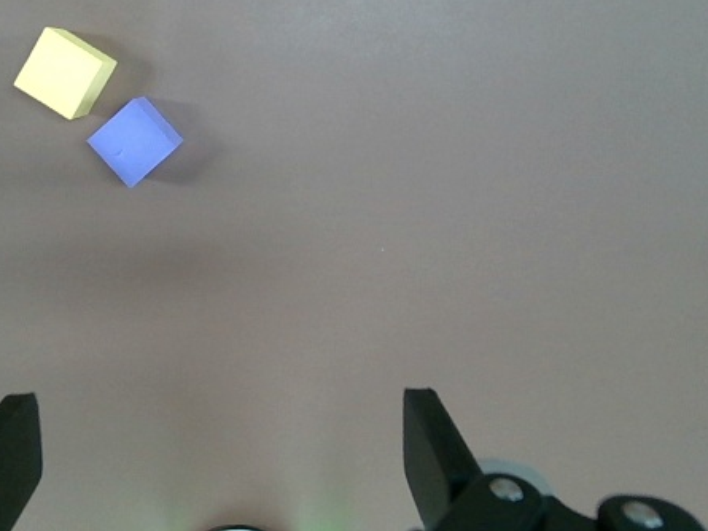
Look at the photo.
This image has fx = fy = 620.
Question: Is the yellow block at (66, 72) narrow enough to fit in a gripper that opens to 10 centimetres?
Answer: yep

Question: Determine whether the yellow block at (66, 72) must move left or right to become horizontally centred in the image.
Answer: right

